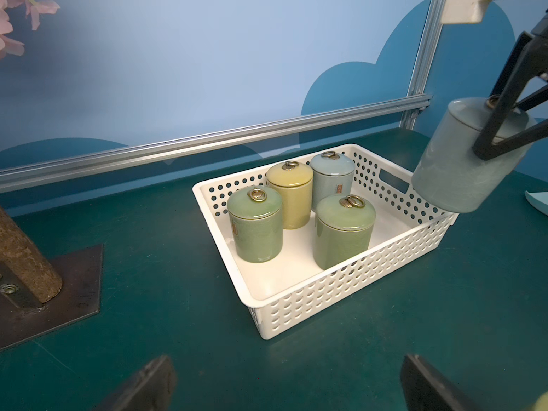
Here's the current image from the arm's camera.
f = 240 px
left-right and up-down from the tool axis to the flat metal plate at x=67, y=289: 30.0 centimeters left / 13.0 centimeters down
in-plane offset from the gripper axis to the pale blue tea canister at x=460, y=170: 16.5 centimeters right / 2.7 centimeters up
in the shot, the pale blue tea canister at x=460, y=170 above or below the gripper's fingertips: above
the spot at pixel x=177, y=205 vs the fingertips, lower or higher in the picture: higher
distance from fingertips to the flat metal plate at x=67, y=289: 37.6 centimeters
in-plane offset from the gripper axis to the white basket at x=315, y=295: 2.8 centimeters right / 9.6 centimeters down
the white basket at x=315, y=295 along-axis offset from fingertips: 13.7 centimeters
